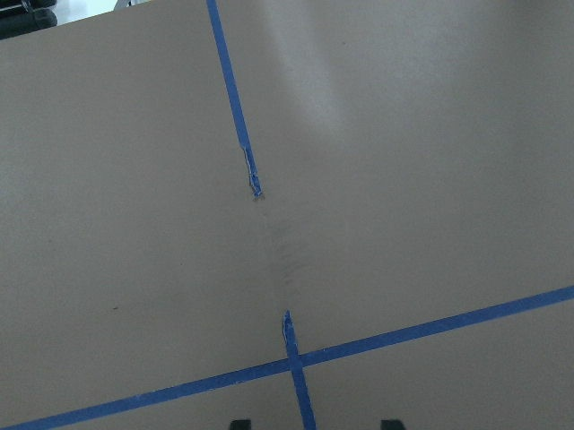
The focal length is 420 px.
**distance from camera to the point at <377, 398>? Tell me briefly.**
Roughly 33.3 centimeters from the viewpoint.

**Taking depth into account, what's the distance between the point at <504, 304> and the point at <139, 313>? Tell me briefly.**
Estimated: 31.1 centimeters.

**distance camera the point at <504, 304>
Tell me briefly.**
Close to 34.4 centimeters.

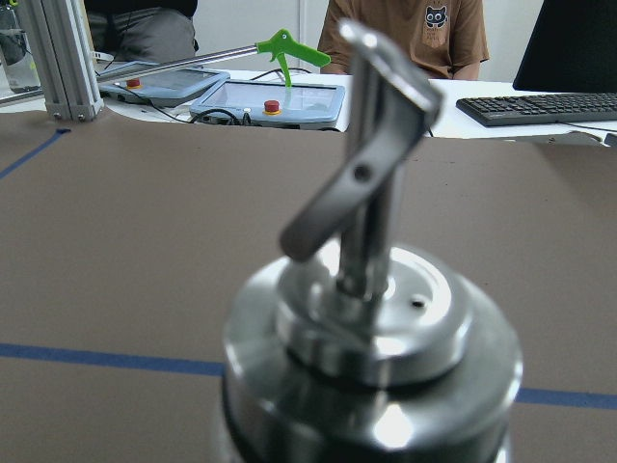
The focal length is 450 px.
**distance from camera to the point at <420, 392>? Tell me briefly.**
Roughly 13.0 centimeters from the viewpoint.

**Taking depth into account, what's the distance between the point at <436, 422> and the point at <420, 392>? Tell me briefly.**
Estimated: 0.9 centimeters.

**distance camera the point at <447, 444>
Tell me briefly.**
Close to 12.1 centimeters.

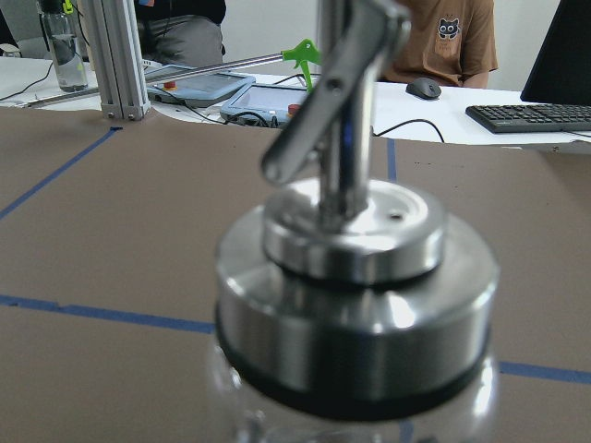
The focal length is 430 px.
**distance from camera to the point at <104, 64>? Tell me briefly.**
Roughly 60.3 centimeters from the viewpoint.

**Taking depth into account, what's the distance between the point at <440, 269> and the point at <162, 32>? Tell me briefly.**
Estimated: 155.6 centimeters.

**distance camera the point at <109, 113>
Tell me briefly.**
Close to 64.4 centimeters.

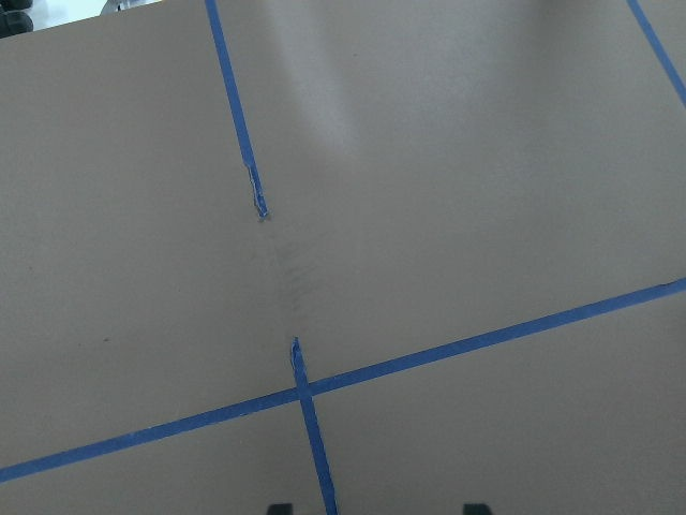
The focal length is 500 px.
**distance from camera to the point at <602, 495>? Tell me briefly.**
Roughly 36.1 centimeters from the viewpoint.

**Taking depth into account, what's the distance between the point at <272, 122> and the point at <164, 133>? Tell me briefly.**
Estimated: 10.0 centimeters.

**distance camera the point at <374, 72>
Tell me briefly.**
Close to 47.0 centimeters.

